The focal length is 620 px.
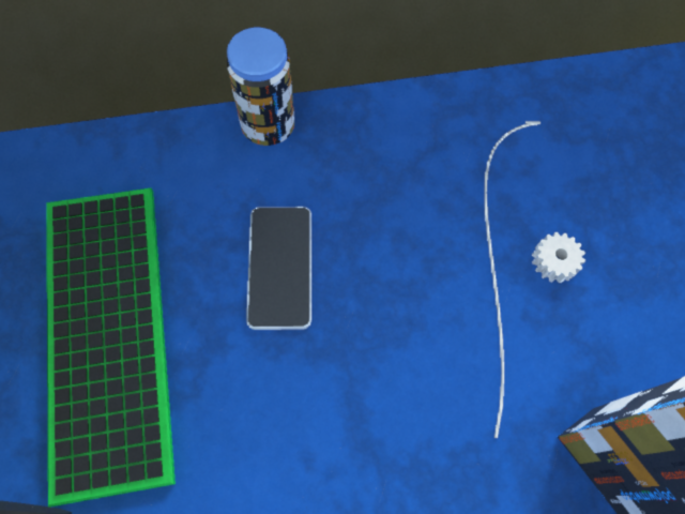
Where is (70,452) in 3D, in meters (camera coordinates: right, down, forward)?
(-0.291, 0.209, 0.664)

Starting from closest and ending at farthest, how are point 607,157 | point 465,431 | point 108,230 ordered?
point 465,431, point 108,230, point 607,157

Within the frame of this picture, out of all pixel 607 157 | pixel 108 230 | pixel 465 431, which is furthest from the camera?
pixel 607 157

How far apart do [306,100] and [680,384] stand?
57.2 cm

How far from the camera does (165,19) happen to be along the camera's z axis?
40.24 inches

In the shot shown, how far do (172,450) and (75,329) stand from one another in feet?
0.588

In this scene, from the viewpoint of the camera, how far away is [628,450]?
1.858 ft

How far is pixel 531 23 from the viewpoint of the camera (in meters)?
1.192

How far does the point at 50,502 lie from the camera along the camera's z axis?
648 mm

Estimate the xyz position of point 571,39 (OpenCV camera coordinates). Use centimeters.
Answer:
(46.2, -44.1, 126.0)

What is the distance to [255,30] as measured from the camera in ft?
2.327

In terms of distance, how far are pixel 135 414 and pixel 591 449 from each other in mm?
483

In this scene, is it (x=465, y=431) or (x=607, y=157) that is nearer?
(x=465, y=431)

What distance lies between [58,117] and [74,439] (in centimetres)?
75.7

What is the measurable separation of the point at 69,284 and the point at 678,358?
72.5 centimetres

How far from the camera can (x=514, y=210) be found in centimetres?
80.1

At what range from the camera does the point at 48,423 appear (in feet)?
2.221

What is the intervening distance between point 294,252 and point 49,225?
303 mm

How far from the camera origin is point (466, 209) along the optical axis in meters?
0.800

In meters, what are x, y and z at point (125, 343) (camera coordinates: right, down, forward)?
(-0.248, 0.099, 0.711)

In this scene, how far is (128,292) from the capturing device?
0.730 m
